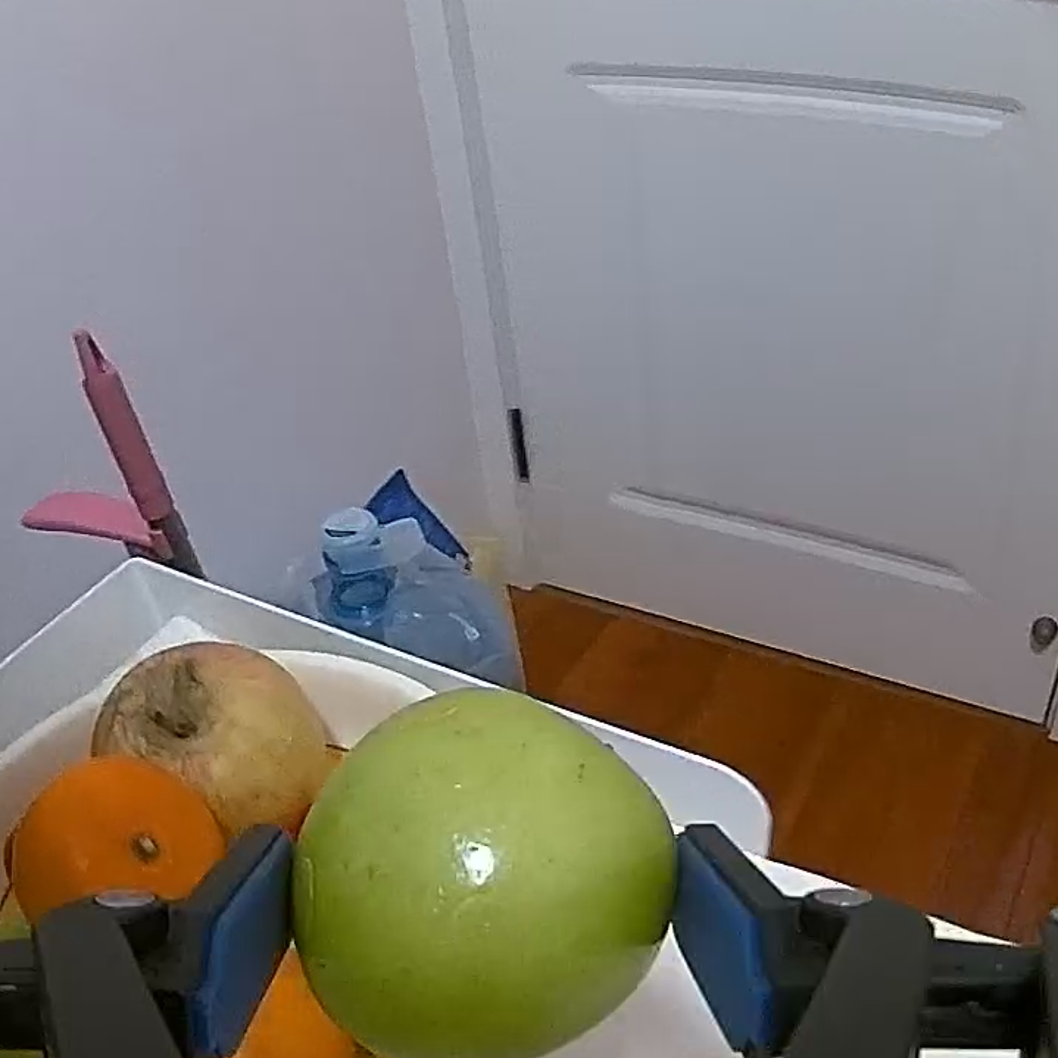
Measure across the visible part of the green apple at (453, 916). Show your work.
True span: about 4.7 cm
Edge pixels: (355, 1034), (600, 740)
Span in the image = sqrt((600 - 355)^2 + (1034 - 740)^2) = 383 px
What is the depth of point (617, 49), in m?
1.08
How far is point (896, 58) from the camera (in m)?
0.92
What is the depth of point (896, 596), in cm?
130.3
